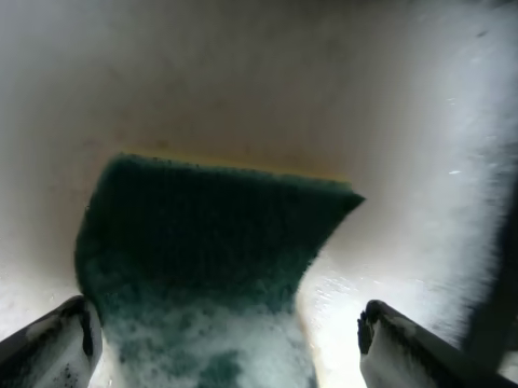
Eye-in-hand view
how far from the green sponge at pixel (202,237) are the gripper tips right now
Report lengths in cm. 2.4
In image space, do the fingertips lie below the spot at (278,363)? no
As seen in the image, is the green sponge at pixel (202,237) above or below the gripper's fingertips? above
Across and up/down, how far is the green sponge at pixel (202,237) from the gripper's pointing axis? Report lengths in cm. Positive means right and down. [-0.6, -2.2]
